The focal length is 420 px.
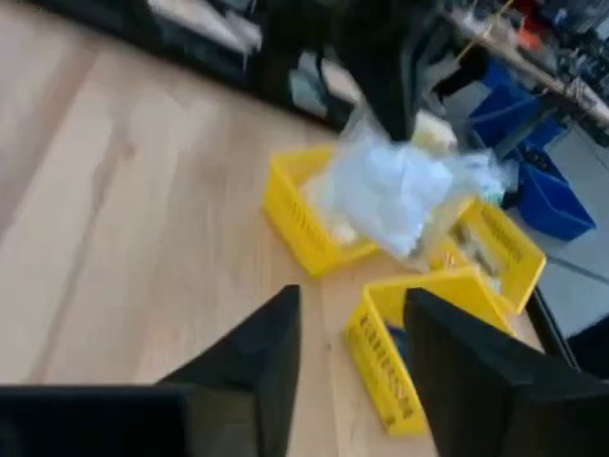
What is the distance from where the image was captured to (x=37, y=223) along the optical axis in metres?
0.279

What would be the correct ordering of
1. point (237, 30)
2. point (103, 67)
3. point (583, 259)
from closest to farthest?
point (103, 67)
point (237, 30)
point (583, 259)

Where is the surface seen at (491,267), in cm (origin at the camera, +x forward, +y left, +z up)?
(50.8, -23.1, -4.8)

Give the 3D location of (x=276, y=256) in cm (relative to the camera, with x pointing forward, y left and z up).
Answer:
(36.5, 2.5, -2.5)

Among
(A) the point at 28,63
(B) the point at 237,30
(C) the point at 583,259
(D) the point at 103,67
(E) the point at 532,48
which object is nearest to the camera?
(A) the point at 28,63

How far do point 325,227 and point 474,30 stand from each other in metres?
1.913

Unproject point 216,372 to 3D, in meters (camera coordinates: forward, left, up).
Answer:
(0.061, 0.013, -0.021)

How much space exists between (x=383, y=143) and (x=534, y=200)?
2.832 metres

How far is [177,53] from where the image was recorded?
453 mm

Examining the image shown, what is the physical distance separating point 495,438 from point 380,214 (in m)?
0.222

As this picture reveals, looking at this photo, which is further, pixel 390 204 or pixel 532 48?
pixel 532 48

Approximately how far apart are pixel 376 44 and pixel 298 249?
0.189 metres

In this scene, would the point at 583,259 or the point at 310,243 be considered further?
the point at 583,259

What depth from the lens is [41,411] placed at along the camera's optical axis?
3.5cm

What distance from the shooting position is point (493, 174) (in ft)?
1.714

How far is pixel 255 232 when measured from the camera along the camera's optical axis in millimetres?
370

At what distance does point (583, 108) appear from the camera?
2.282 m

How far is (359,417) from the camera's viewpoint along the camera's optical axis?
30.9cm

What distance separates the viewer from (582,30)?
313.5 cm

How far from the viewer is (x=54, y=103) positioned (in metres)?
0.346

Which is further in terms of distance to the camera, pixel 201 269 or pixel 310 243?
pixel 310 243

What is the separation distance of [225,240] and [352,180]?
12.3cm

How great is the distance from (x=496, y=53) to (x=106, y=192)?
2144mm
